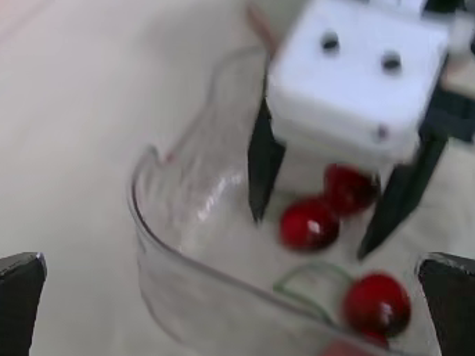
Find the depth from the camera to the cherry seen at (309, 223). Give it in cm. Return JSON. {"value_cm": 26.7}
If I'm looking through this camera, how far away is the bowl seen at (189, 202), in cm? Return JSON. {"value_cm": 29.9}
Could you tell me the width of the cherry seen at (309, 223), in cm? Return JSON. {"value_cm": 2.9}
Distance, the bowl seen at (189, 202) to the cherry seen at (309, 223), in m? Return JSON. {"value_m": 0.068}
